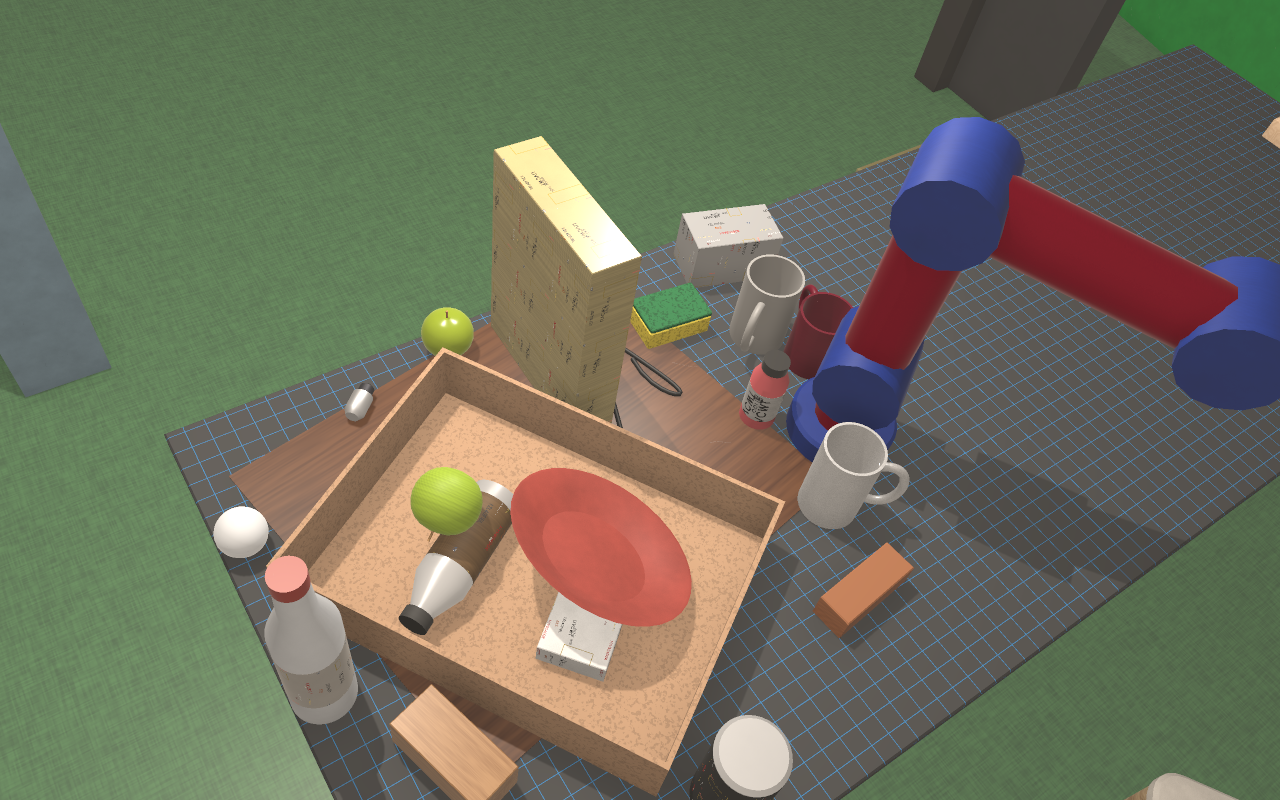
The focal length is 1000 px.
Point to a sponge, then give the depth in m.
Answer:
[670,315], 1.202 m

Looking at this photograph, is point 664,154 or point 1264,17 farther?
point 1264,17

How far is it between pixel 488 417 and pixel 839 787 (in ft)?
1.73

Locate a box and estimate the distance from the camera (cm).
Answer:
(578, 639), 93.9 cm

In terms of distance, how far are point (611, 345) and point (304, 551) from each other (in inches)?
14.12

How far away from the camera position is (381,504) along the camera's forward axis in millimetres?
1031

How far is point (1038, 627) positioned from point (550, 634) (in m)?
0.52

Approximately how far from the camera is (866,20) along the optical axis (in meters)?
3.49

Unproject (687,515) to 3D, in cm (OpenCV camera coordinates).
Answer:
(5.1, 12.4, 107.1)

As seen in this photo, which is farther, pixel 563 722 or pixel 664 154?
pixel 664 154

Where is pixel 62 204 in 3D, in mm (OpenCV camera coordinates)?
(-1436, -486, 2474)

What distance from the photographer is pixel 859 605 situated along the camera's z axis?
998mm

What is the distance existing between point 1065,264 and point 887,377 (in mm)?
215

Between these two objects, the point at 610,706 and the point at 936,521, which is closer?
the point at 610,706

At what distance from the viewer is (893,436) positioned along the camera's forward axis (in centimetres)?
113.5

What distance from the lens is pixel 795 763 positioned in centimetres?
92.7

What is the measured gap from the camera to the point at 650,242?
2665mm

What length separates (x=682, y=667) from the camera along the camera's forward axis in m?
0.96

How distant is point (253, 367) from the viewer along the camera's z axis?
2248 mm
